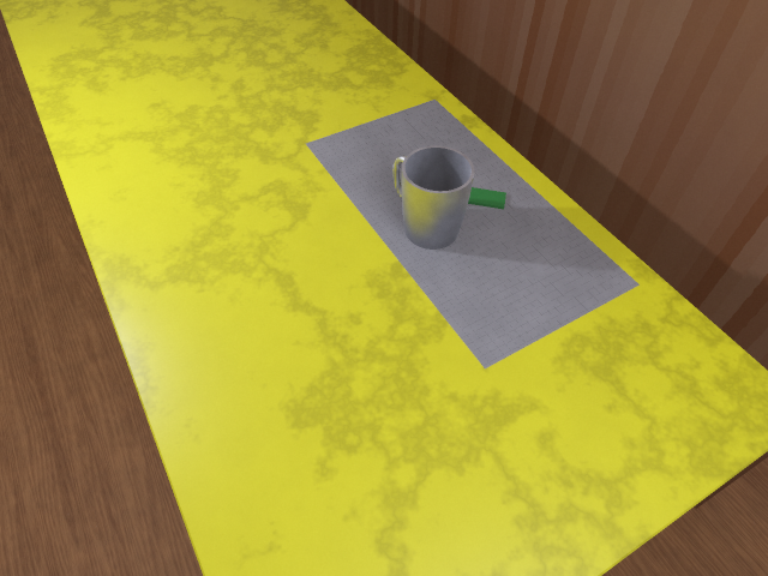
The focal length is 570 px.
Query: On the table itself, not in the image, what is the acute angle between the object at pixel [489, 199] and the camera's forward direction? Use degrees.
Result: 78
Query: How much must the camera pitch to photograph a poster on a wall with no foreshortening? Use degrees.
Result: 52
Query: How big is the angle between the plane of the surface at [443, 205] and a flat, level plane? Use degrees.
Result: 88
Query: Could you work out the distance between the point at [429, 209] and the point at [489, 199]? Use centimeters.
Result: 16.6
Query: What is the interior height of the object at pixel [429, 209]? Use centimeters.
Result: 10.9
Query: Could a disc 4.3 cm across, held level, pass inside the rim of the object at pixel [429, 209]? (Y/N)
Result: Y
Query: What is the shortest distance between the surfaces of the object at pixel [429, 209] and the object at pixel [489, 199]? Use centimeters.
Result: 3.1
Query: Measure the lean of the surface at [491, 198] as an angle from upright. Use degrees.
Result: 89
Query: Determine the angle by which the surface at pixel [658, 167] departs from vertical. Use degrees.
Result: 0
